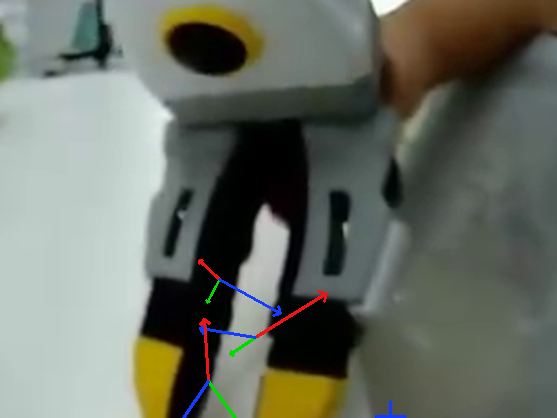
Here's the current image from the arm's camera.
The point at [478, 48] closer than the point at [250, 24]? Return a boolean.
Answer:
False
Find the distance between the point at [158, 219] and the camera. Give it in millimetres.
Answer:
The camera is separated from the point at [158, 219] by 158 millimetres.
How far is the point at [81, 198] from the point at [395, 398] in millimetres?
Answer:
As the crow flies, the point at [81, 198] to the point at [395, 398] is 308 millimetres.
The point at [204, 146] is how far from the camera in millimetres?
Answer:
From the viewpoint of this photo, the point at [204, 146] is 158 millimetres away.
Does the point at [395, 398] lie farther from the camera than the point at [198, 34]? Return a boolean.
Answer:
True
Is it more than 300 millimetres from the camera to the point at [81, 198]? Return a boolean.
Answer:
True
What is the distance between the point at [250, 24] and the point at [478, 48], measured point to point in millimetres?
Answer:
Going straight from the point at [250, 24] to the point at [478, 48] covers 172 millimetres.
